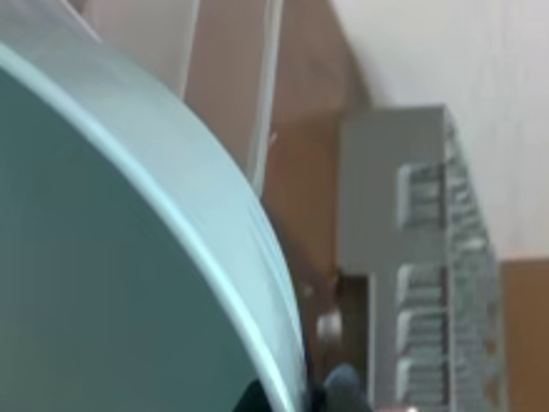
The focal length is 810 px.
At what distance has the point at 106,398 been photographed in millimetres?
139

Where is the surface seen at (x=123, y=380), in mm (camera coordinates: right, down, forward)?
(-25, 28, 136)

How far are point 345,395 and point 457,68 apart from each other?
79.5 centimetres

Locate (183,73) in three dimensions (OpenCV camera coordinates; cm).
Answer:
(-3.4, -5.0, 30.3)

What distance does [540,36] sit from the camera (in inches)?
31.06

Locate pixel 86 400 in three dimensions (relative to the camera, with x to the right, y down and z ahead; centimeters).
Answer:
(-3.2, 3.2, 14.0)

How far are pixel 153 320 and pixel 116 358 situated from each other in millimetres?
11

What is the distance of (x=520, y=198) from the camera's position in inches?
42.79

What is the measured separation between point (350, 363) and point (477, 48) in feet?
1.14

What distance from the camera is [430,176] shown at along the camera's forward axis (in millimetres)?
731

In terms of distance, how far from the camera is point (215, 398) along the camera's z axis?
5.07 inches

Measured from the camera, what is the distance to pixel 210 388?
0.13m

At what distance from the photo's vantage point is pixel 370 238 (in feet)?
2.37

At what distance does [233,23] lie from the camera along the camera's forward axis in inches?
12.15

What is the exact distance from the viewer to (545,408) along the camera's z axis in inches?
44.66
